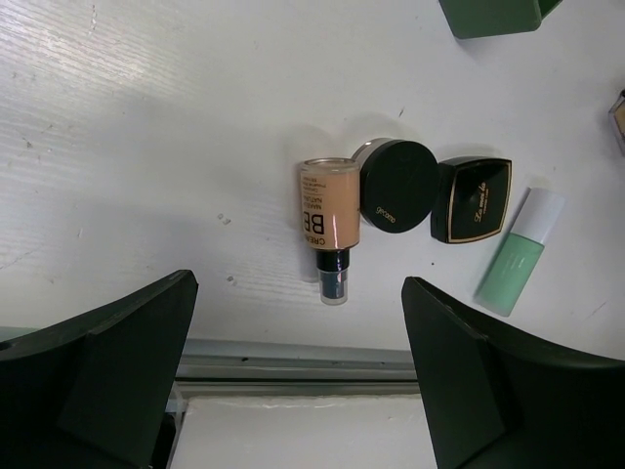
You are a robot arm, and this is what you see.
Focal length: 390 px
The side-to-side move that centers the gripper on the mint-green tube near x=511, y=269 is 7.1 inches right.
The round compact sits 9.7 inches from the camera.
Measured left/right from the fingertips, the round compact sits 2.4 inches right.
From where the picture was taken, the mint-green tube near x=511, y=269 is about 13.2 inches away.
